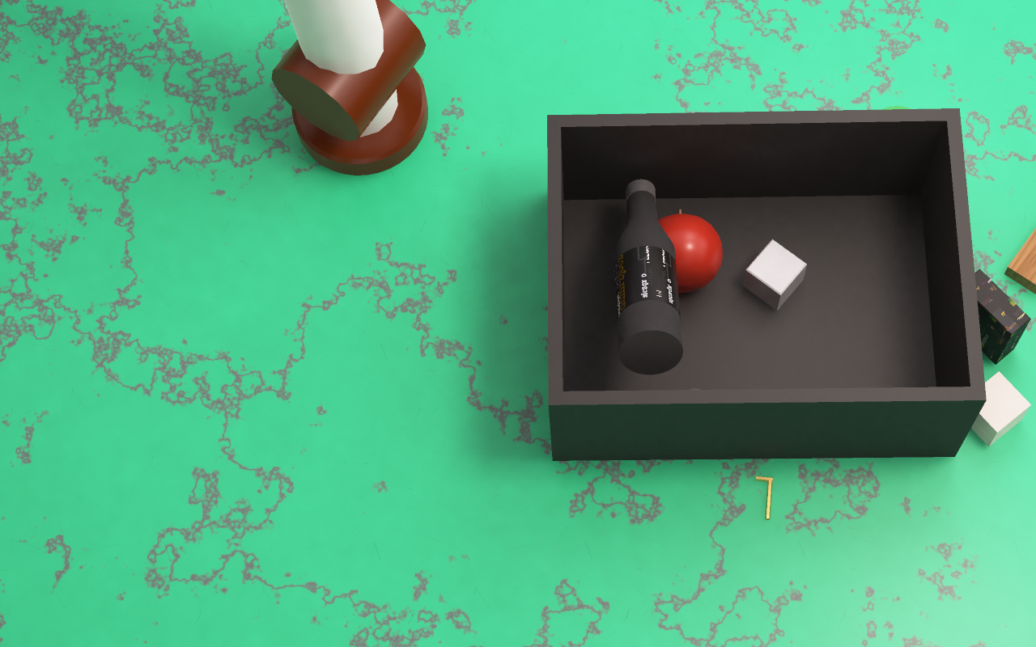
Q1. Report the depth value at the hex key at pixel <768, 494>. (in meters)
A1. 1.93

Q2. What is the distance between the box at pixel <998, 319> and the cube at pixel <999, 409>, measured point to point? (in meters)
A2. 0.09

Q3. What's the distance between pixel <709, 560> and the hex key at pixel <768, 494>? (in meters)
A3. 0.09

Q4. Taking depth into account, what's the distance between pixel <548, 602> and pixel <591, 597>? (in meters)
A4. 0.04

